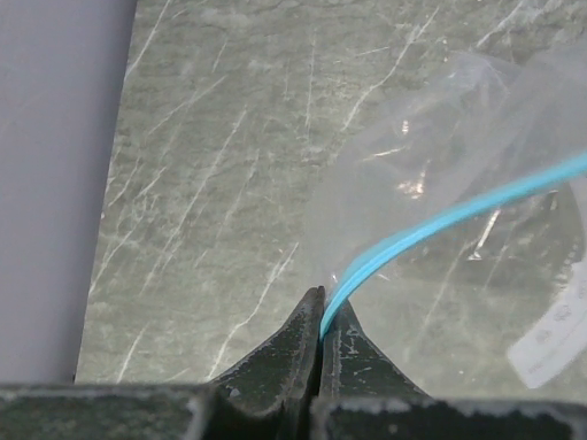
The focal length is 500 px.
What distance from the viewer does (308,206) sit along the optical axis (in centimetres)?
43.7

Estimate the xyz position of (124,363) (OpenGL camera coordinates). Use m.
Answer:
(-0.157, -0.135, -0.479)

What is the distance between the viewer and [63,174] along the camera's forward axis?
1.574ft

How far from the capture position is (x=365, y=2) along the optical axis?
17.28 inches

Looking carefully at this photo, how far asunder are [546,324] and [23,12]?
48.3 cm

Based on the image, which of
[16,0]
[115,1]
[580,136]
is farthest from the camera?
[115,1]

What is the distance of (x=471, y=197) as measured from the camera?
1.287ft

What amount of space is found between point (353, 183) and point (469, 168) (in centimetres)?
9.8

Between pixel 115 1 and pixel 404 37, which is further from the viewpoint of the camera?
pixel 115 1

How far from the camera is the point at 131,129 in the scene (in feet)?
1.636

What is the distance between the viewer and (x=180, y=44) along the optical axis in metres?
0.491

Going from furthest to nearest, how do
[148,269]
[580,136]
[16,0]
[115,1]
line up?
[115,1] > [148,269] > [16,0] > [580,136]

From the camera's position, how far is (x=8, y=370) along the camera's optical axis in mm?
456

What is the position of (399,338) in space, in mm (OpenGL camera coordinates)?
(88, -99, -403)

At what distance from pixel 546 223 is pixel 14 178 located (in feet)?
1.424

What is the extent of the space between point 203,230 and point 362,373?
0.395 m

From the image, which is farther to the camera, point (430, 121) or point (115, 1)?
point (115, 1)

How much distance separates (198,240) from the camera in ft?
1.532

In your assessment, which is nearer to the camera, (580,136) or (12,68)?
(580,136)

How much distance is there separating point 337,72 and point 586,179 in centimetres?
22.7

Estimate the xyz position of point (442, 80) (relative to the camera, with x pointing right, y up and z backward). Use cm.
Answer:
(12.6, 11.7, -41.1)

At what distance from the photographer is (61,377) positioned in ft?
1.645

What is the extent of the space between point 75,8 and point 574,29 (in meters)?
0.431
